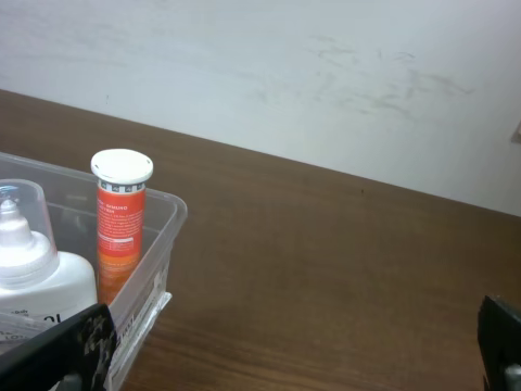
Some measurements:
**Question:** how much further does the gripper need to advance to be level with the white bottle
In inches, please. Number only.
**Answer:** 2.4

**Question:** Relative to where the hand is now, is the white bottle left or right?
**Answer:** left

